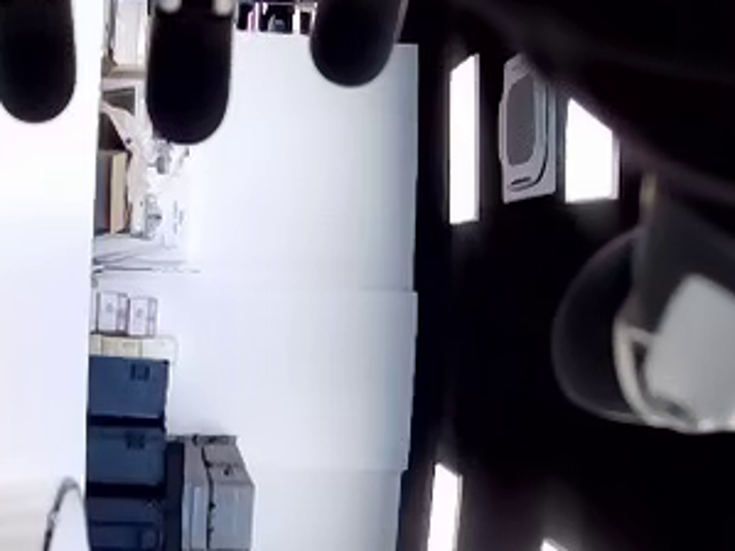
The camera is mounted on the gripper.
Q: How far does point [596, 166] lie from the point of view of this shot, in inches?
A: Maybe 117.0 in.
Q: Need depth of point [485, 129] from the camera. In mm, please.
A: 3710 mm from the camera.
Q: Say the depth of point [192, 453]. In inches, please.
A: Close to 147.0 in.
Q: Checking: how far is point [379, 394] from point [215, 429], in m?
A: Somewhere around 0.647 m.
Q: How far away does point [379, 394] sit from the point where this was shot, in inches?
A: 156.5 in from the camera.
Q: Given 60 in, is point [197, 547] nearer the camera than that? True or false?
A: False.
